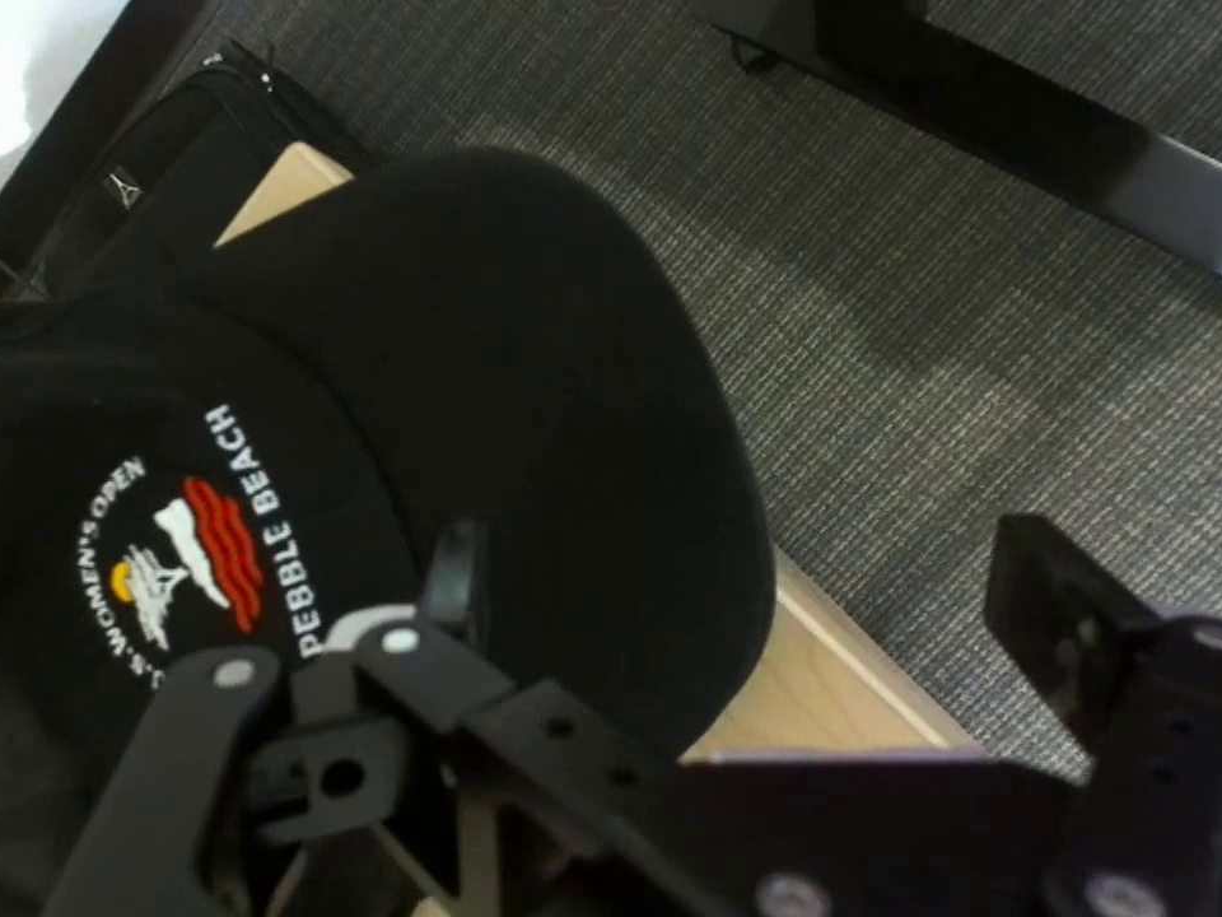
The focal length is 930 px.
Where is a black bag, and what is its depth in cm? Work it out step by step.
Pixel: (181, 170)
Edge pixels: (46, 248), (313, 97)
Span in pixels = sqrt((313 - 46)**2 + (248 - 97)**2) = 307 px
Physical span ~ 31.5 cm
Depth = focal length * physical span / span in pixels = 930 * 31.5 / 307 = 95.4 cm
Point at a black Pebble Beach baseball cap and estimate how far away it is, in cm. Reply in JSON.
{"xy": [96, 485], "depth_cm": 18.4}
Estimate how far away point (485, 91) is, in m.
1.056
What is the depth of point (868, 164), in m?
0.942
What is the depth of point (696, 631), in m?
0.191
